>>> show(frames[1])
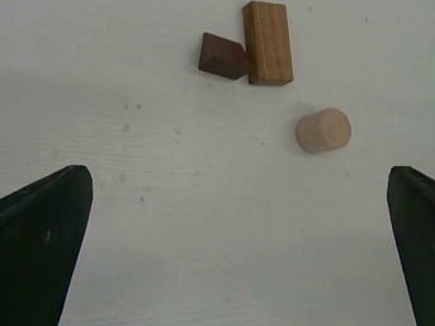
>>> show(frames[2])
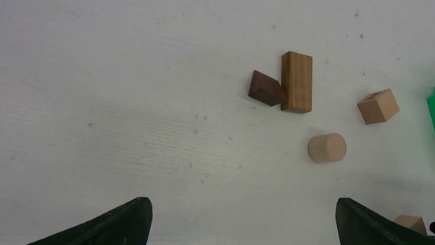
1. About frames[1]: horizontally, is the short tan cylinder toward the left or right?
Right.
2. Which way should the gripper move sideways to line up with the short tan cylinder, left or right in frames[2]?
Right.
